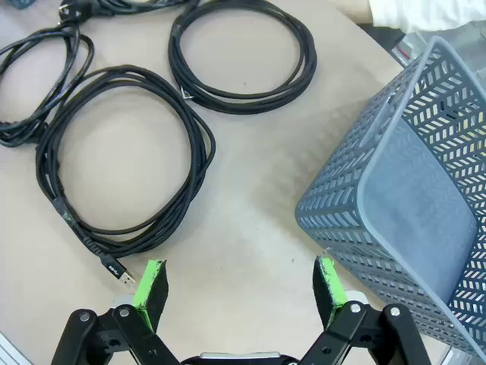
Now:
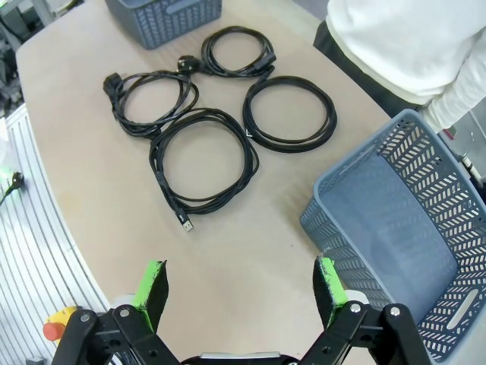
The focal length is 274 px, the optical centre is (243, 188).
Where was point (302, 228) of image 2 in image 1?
[302, 230]
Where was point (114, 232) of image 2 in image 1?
[31, 304]
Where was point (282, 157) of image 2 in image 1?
[247, 121]
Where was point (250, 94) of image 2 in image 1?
[177, 31]
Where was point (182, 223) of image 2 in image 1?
[117, 276]
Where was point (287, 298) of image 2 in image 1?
[301, 332]
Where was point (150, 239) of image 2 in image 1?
[81, 306]
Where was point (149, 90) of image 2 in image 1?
[24, 66]
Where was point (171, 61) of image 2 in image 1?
[52, 13]
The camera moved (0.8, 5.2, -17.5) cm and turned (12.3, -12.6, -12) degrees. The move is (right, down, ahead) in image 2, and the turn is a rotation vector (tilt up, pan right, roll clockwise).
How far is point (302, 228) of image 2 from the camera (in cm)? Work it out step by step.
Same point in image 1: (302, 230)
Lens distortion: small
Without the rotation = (302, 230) rotated by (-12.3, 12.6, 12) degrees = (357, 319)
Disparity in y = 319 - 228 = 91 px
Pixels from centre = 319 - 188 = 131 px
Depth = (focal length * move down - pixels from centre * move ahead) / disparity = (274 * 5.2 - 131 * (-17.5)) / 91 = (1424.8 - (-2292.5)) / 91 = 3717.3 / 91 = 40.8 cm
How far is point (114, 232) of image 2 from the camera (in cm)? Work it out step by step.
Same point in image 1: (31, 304)
Lens distortion: too large to triangulate
Depth: about 39.4 cm
